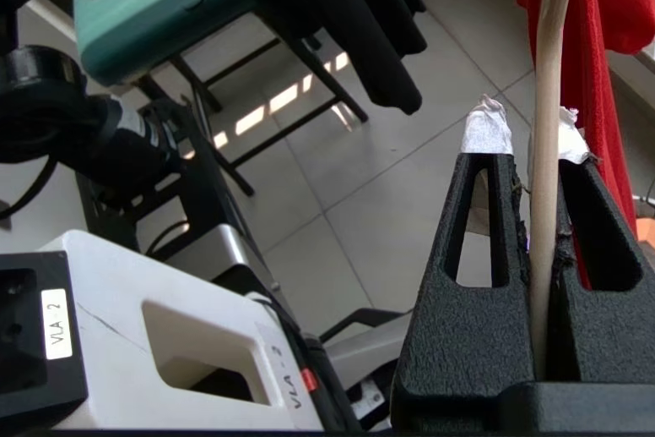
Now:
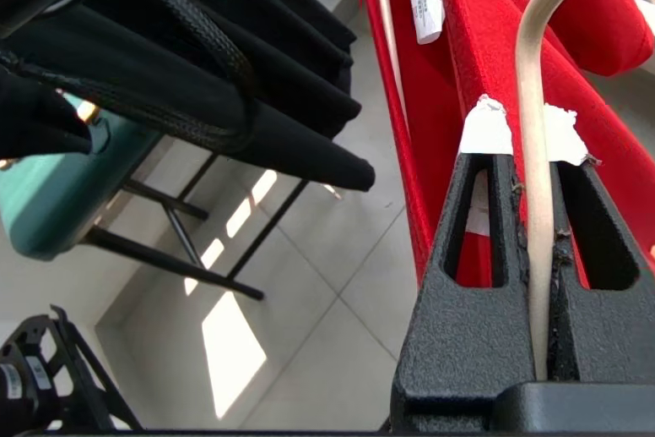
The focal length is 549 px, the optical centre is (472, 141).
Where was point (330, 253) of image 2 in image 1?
[327, 174]
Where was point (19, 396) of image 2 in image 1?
[157, 145]
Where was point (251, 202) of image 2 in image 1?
[265, 110]
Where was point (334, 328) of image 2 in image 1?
[312, 238]
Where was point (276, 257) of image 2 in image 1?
[276, 163]
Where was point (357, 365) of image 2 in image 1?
[323, 275]
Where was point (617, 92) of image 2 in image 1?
[621, 119]
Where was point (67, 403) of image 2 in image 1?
[187, 163]
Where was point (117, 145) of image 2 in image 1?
[206, 8]
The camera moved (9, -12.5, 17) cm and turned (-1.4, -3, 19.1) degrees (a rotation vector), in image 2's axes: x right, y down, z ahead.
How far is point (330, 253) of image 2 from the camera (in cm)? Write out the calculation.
Match in image 1: (327, 174)
Lens distortion: small
With the camera's turn undone = (327, 174) rotated by (1.4, 3, -19.1) degrees = (373, 201)
Disparity in y = 201 - 253 = -52 px
Pixels from centre = 201 - 141 = 60 px
Depth = (focal length * move down - pixels from centre * move ahead) / disparity = (549 * (-12.5) - 60 * 17) / (-52) = (-6862.5 - 1020) / (-52) = -7882.5 / (-52) = 151.6 cm
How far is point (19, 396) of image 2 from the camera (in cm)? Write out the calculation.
Match in image 1: (157, 145)
Lens distortion: small
With the camera's turn undone = (157, 145) rotated by (1.4, 3, -19.1) degrees = (210, 227)
Disparity in x = 210 - 19 = 191 px
Pixels from centre = 210 - 472 = -262 px
Depth = (focal length * move right - pixels from centre * move ahead) / disparity = (549 * 9 - (-262) * 17) / 191 = (4941 - (-4454)) / 191 = 9395 / 191 = 49.2 cm
